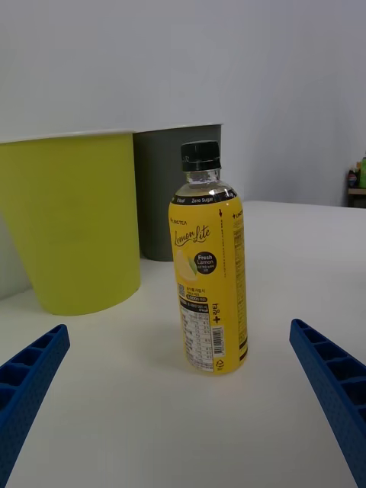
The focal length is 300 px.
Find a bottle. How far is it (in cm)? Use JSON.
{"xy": [206, 224], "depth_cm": 22.9}
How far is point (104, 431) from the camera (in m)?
0.24
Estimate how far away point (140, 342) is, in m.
0.34
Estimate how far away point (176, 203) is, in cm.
24.0
